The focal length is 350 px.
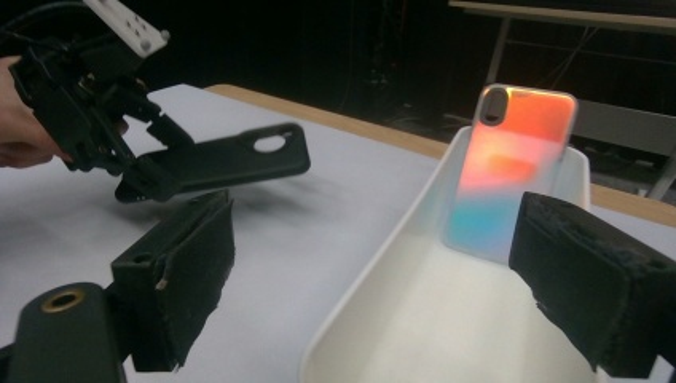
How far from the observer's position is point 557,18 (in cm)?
94.3

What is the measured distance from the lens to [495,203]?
29.3 centimetres

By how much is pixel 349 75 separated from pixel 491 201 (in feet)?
4.493

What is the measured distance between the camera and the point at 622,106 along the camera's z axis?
1580mm

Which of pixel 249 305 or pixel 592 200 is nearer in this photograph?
pixel 249 305

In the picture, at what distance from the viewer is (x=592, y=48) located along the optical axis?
151.1 centimetres

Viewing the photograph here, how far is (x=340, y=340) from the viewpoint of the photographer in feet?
0.495

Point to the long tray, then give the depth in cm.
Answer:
(383, 264), 17.8 cm

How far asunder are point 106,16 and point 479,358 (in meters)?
0.336

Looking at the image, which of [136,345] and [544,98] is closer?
[136,345]

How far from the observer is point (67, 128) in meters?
0.234

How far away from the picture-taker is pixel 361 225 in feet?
1.103

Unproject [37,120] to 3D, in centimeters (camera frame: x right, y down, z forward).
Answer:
(-21.0, -4.9, 24.1)

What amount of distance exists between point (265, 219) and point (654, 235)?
38.9 cm

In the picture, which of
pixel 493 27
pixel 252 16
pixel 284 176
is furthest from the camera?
pixel 493 27

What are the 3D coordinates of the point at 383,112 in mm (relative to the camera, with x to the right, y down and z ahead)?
(279, -470, 2093)

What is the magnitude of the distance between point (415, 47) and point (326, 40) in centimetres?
74.3

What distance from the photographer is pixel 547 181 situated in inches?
11.10
